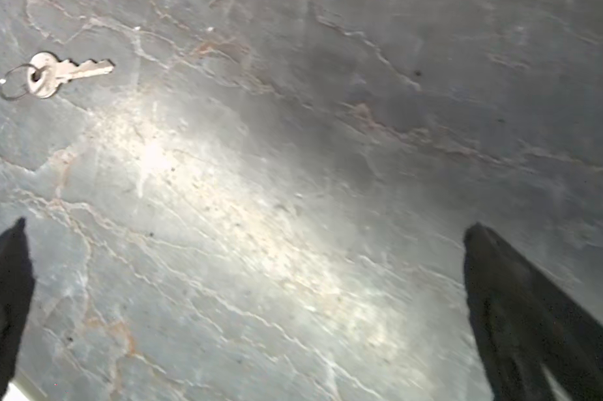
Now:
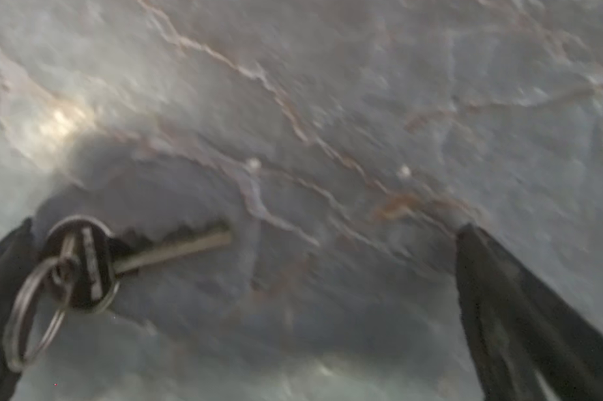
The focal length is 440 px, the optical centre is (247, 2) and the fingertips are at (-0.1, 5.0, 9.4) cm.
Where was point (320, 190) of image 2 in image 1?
[168, 40]
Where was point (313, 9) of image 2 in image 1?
out of view
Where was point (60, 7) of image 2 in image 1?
out of view
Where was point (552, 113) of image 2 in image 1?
out of view
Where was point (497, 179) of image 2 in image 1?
[257, 31]
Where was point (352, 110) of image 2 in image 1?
out of view
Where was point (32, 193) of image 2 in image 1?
[39, 46]
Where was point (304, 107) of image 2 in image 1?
out of view
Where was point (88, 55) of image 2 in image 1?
out of view
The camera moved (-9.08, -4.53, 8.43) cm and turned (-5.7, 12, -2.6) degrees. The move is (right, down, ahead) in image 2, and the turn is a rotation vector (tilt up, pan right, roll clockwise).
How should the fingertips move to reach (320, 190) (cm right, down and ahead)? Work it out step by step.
Match in image 1: (168, 40)
Lens distortion: small
Without the rotation = (168, 40) rotated by (5.7, -12, 2.6) degrees = (67, -9)
Parallax in x = 67 - 320 = -253 px
Pixels from centre = 67 - 247 = -180 px
Depth = (focal length · move right - pixels from centre · move ahead) / parallax = (440 · (-9.08) - (-180) · 8.43) / (-253) = (-3995.2 - (-1517.4)) / (-253) = -2477.8 / (-253) = 9.8 cm
Right of the camera ≈ 1.6 cm
Down from the camera ≈ 3.9 cm
Offset = (right, down, depth) - fingertips = (1.6, 3.9, 9.8) - (-0.1, 5.0, 9.4) = (1.7, -1.1, 0.4) cm
Between the fingers? maybe
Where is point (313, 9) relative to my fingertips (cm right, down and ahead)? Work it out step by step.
Match in image 1: out of view, so can't triangulate
Depth by eye ≈ 9.8 cm
Right of the camera = (x - centre x) · depth / focal length = (313 - 247) · 9.8 / 440 = 1.5 cm
Down from the camera = (y - centre y) · depth / focal length = (9 - 2) · 9.8 / 440 = 0.2 cm
Offset = (right, down, depth) - fingertips = (1.5, 0.2, 9.8) - (-0.1, 5.0, 9.4) = (1.6, -4.8, 0.4) cm
Between the fingers? no
